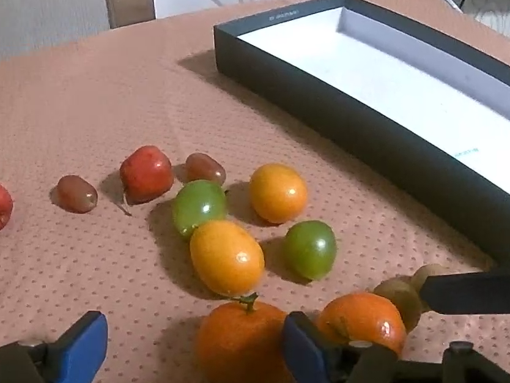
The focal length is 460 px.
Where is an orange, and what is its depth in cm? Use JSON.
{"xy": [279, 194], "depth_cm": 23.7}
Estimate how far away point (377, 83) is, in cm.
35.6
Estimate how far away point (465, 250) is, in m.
0.225
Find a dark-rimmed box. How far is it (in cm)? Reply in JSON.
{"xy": [466, 133], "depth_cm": 30.1}
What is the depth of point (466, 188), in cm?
22.0
